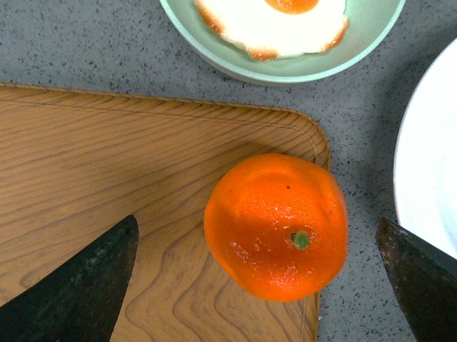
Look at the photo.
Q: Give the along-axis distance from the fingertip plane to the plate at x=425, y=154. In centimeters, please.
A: Roughly 7.9 cm ahead of the tips.
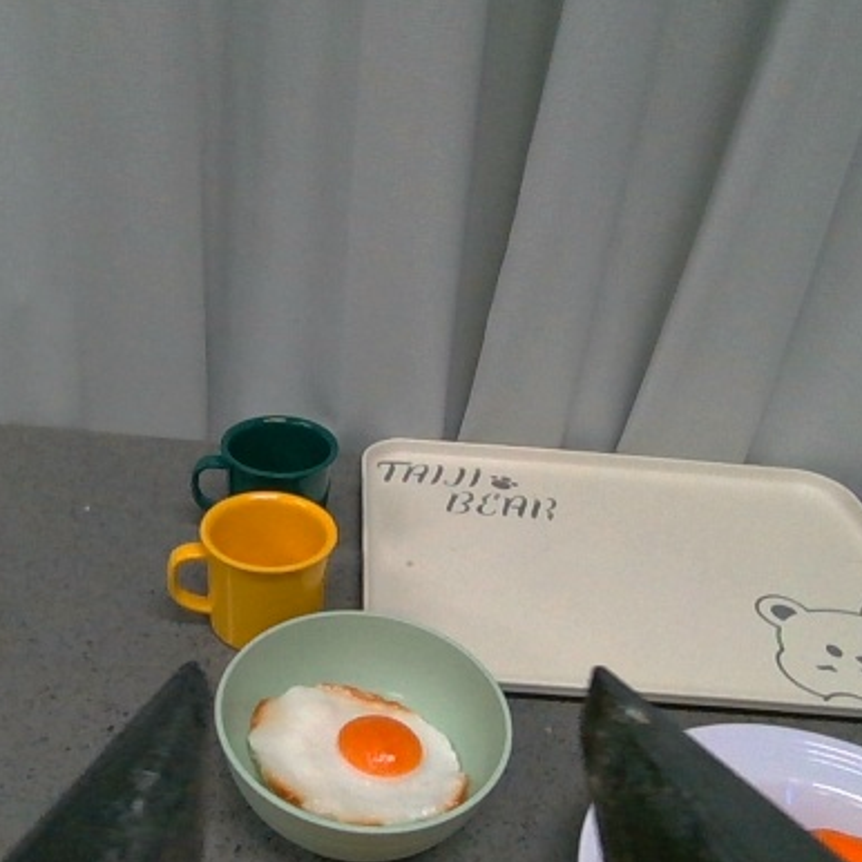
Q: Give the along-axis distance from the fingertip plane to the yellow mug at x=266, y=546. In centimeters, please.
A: Roughly 38.4 cm ahead of the tips.
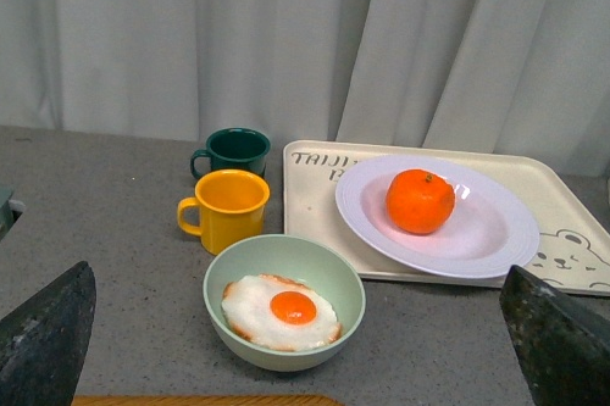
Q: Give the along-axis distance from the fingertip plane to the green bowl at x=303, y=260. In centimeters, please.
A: Roughly 28.9 cm ahead of the tips.
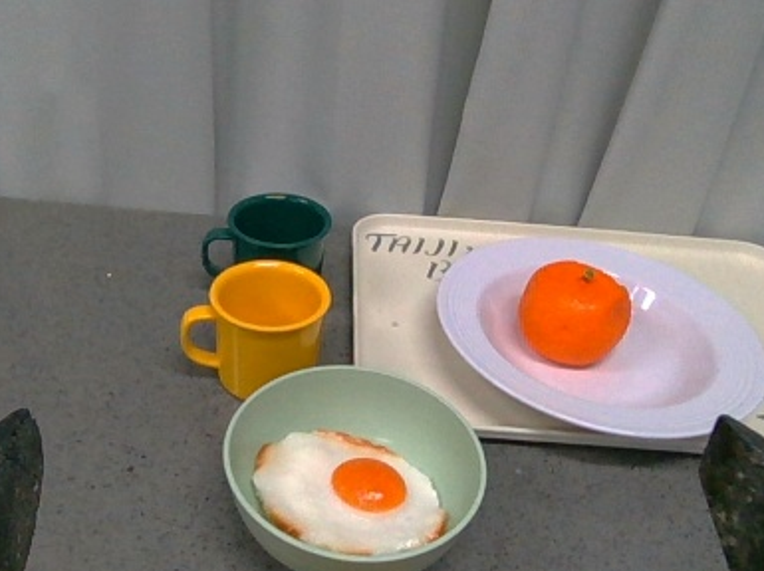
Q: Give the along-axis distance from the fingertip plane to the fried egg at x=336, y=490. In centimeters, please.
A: Roughly 23.9 cm ahead of the tips.
